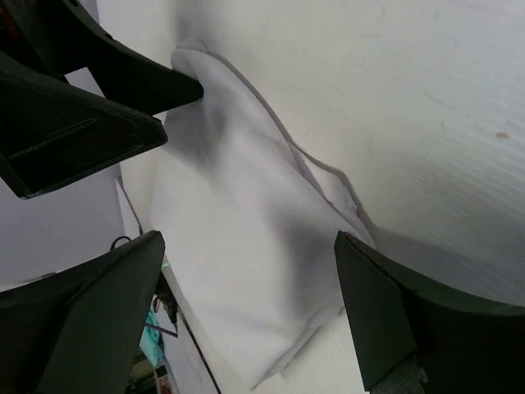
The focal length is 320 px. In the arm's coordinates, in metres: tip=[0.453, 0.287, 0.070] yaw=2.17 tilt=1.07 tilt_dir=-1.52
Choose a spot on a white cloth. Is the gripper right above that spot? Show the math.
White cloth: at (248, 215)
Where the gripper would land: (324, 214)
Error right in the picture ≈ -0.053 m
Error up in the picture ≈ -0.018 m
Picture right, in the arm's axes = (cos(yaw), sin(yaw)) = (cos(2.17), sin(2.17)) = (-0.564, 0.826)
Picture up, in the arm's axes = (-sin(yaw), cos(yaw)) = (-0.826, -0.564)
Move = error right × picture right + error up × picture up = -0.053 × (-0.564, 0.826) + (-0.018) × (-0.826, -0.564) = (0.045, -0.034) m
Goal = tip + move = (0.453, 0.287) + (0.045, -0.034) = (0.498, 0.253) m
Length of the move = √(0.045² + (-0.034)²) = 0.056 m
Lined up (within 0.02 m)? 0.056 ≥ 0.02, so no
